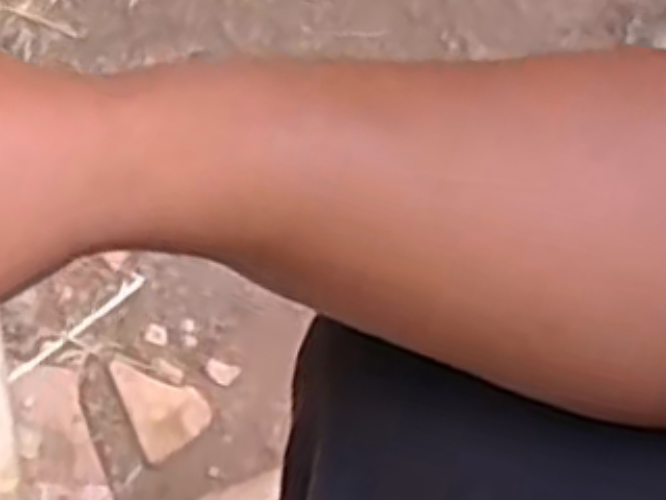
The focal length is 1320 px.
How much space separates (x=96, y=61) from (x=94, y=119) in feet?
2.349

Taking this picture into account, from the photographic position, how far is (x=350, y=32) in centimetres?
107.3

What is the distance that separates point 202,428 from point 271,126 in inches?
21.02

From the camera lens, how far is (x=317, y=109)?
37.5 centimetres

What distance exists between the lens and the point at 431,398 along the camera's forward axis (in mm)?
416

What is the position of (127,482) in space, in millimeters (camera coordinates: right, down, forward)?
(-134, 152, 863)

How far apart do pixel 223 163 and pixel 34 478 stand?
0.542 m

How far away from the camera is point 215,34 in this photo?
3.433ft

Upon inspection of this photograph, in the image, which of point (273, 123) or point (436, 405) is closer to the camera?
point (273, 123)

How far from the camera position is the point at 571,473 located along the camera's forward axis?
16.03 inches

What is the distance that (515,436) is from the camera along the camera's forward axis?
1.346 ft

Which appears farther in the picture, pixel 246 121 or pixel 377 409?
pixel 377 409

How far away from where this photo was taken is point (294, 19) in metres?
1.064

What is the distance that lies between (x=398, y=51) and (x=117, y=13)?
0.756ft

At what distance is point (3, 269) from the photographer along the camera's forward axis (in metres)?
0.359

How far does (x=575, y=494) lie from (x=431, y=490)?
0.044m

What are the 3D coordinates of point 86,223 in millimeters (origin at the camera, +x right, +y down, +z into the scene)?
(-68, -7, 361)

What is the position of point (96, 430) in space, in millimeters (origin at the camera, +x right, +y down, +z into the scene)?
(-157, 120, 876)

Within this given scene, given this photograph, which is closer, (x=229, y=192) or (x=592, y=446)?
(x=229, y=192)

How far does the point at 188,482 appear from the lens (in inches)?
34.40

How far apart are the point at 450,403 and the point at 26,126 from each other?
0.157m
